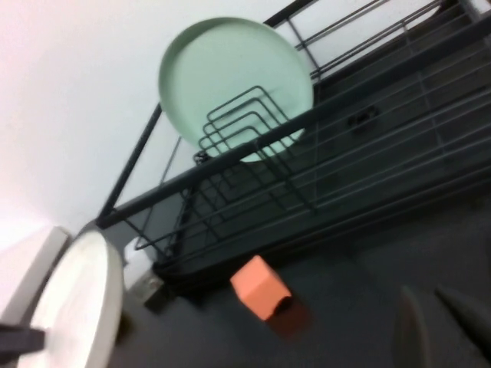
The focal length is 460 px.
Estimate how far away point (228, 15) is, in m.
0.541
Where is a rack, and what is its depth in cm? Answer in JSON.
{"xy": [394, 139], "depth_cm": 50.0}
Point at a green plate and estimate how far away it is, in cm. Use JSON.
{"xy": [220, 57], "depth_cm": 58.1}
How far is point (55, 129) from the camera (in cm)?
78.0
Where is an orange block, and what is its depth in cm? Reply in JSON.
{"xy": [259, 287], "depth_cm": 43.5}
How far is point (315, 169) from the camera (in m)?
0.544
